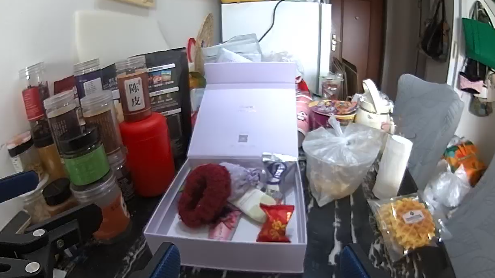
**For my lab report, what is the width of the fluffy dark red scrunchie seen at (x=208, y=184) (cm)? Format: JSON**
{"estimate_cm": 6.9}

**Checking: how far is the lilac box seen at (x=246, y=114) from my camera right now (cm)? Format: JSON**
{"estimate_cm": 53.9}

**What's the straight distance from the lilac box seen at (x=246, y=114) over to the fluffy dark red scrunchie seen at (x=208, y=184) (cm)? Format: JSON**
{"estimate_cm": 22.6}

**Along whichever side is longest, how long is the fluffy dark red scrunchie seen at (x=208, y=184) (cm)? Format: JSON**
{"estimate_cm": 10.6}

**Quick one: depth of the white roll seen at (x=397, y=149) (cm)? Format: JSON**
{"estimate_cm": 40.2}

